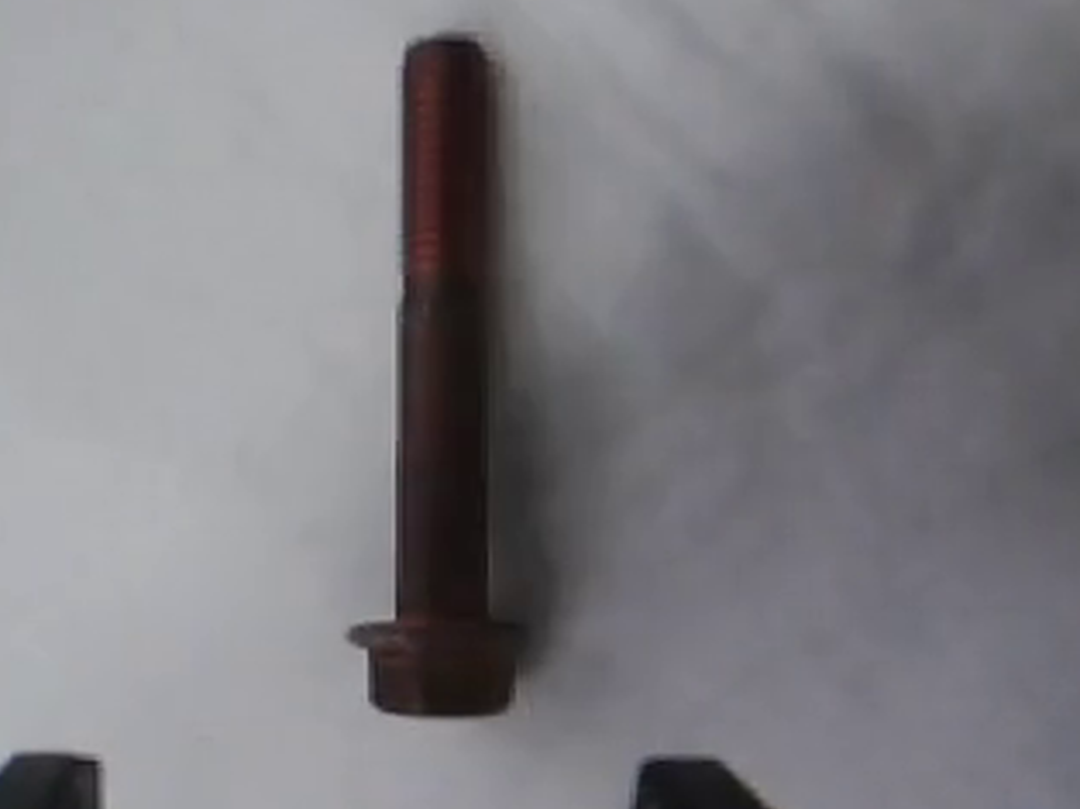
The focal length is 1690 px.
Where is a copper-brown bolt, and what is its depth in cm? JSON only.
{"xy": [445, 659], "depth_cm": 17.9}
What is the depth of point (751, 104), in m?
0.178
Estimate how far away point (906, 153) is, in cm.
17.2
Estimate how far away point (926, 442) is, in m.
0.171
